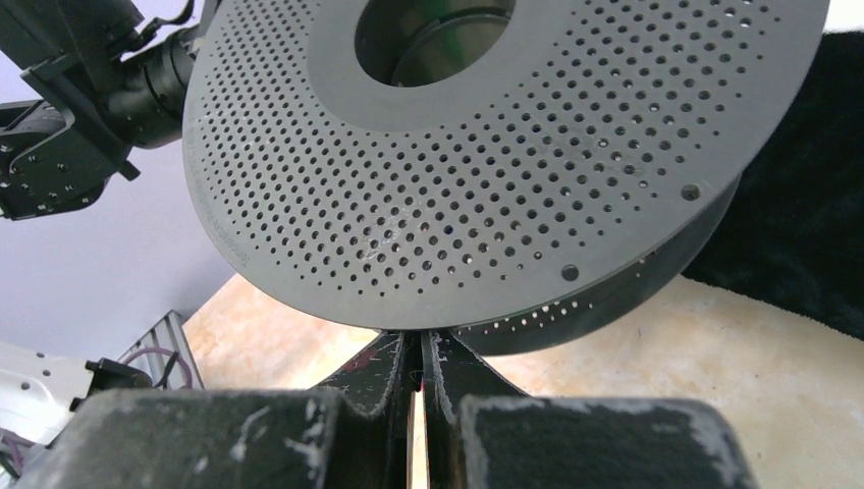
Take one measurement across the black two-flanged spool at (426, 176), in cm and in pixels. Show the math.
Actual span ≈ 16.2 cm
Endpoints: (187, 176), (738, 176)
Span in pixels = 738 - 187 = 551 px
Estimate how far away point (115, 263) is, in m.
0.68
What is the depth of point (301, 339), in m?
0.56
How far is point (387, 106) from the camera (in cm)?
13.3
